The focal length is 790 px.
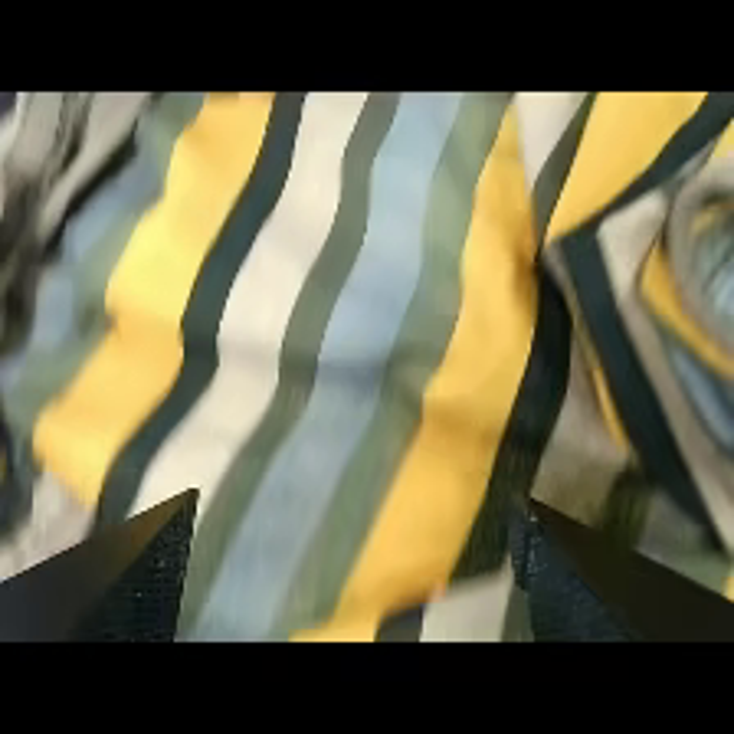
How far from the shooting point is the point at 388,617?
0.788 ft

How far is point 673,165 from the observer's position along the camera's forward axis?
235 mm

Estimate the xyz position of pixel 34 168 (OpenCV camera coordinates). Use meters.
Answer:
(-0.126, -0.087, 0.323)

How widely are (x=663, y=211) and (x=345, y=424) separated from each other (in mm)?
117

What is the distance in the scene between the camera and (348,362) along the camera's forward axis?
26.4 cm

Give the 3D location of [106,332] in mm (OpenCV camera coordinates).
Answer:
(-89, -18, 297)

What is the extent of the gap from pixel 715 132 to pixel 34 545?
266 mm

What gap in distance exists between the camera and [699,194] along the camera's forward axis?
0.23 m

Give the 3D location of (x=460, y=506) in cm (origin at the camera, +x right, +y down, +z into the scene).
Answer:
(3.6, 3.9, 24.1)

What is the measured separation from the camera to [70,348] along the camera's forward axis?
0.30 m

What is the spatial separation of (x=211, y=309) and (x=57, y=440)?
0.07 m

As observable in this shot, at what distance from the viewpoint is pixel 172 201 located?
12.15 inches

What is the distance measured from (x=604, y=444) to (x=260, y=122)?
17.7cm

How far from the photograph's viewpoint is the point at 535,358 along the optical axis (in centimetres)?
24.0

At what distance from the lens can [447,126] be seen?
0.28 meters

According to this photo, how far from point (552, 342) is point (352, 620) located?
0.345 feet

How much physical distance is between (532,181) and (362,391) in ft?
0.29

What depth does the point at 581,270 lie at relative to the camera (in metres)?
0.23
